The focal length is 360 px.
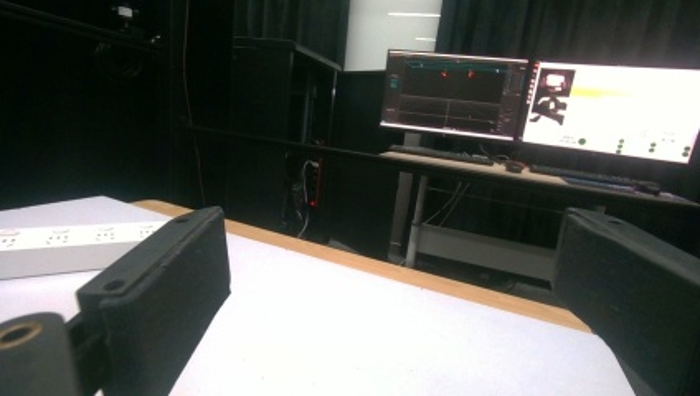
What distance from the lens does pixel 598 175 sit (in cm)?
135.7

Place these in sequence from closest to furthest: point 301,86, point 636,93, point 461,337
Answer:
point 461,337
point 636,93
point 301,86

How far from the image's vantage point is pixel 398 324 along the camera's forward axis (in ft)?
1.200

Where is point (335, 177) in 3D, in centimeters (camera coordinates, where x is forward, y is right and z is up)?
(239.1, -8.9, 13.4)

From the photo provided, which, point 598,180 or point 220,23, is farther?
point 220,23

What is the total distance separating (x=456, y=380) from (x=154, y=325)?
29.1cm

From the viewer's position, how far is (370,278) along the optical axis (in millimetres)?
467

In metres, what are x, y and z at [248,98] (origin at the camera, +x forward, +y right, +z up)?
(1.799, -0.507, 0.500)

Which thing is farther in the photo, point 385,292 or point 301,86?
point 301,86

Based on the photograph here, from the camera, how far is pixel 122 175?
4.945ft

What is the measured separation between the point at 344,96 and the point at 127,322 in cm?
237.7

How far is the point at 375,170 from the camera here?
7.099ft

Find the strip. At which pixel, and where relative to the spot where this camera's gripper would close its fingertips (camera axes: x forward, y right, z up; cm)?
(65,248), offset (26.3, -30.8, -4.7)

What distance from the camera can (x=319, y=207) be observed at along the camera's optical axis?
2409 mm

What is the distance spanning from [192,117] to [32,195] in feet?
2.143

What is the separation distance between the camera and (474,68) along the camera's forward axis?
5.449 feet

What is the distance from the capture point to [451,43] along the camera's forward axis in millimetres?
2171

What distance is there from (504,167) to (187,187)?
1411 mm
